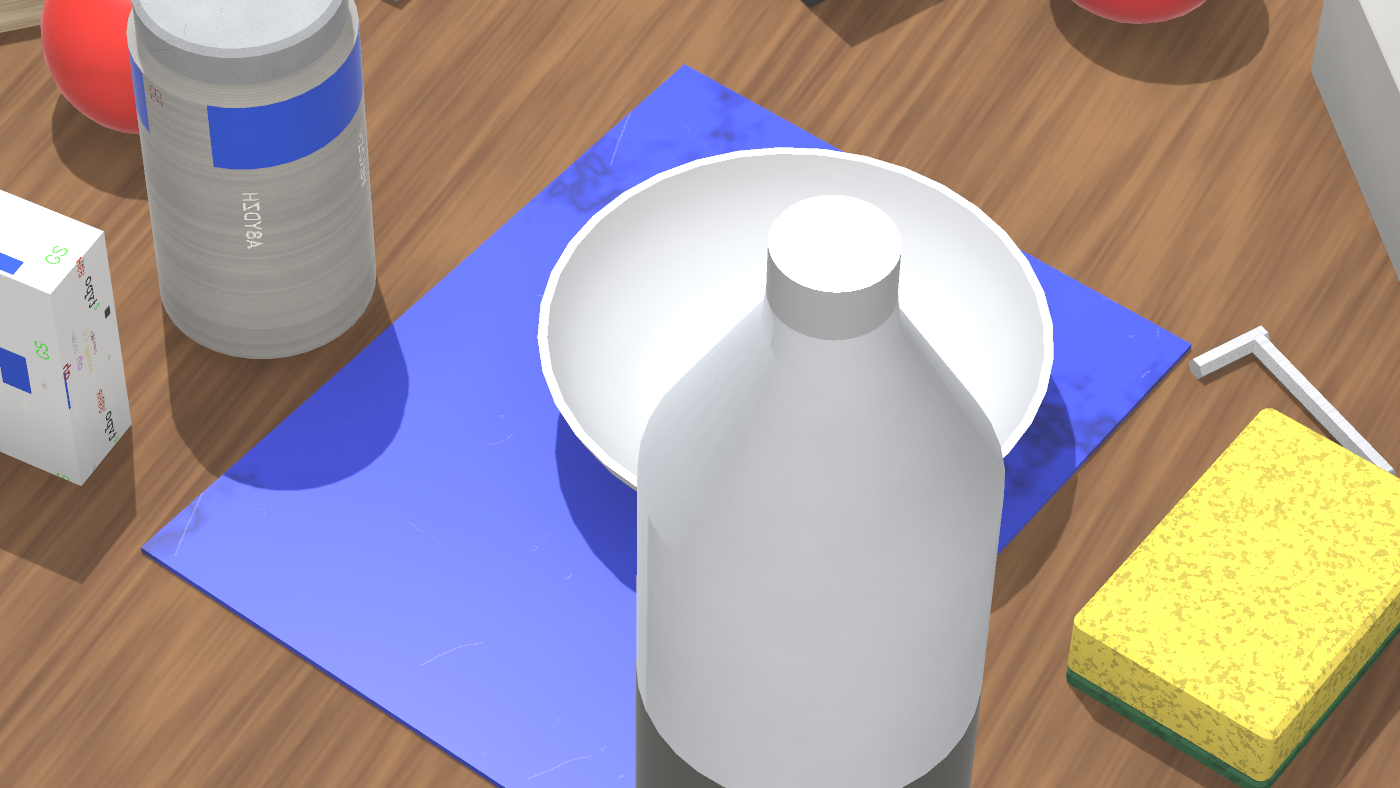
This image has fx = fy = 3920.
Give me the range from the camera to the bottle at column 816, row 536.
Roughly 35.5 inches from the viewpoint.
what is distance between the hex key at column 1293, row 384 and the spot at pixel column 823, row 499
About 15.7 inches apart.
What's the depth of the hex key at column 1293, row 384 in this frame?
About 49.6 inches from the camera.
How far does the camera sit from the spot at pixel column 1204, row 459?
Somewhere near 49.1 inches.
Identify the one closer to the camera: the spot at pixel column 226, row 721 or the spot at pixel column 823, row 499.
That's the spot at pixel column 823, row 499.
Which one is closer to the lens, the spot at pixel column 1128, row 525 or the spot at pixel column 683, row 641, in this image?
The spot at pixel column 683, row 641, I think.
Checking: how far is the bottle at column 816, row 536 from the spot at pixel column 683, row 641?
About 2.2 inches.
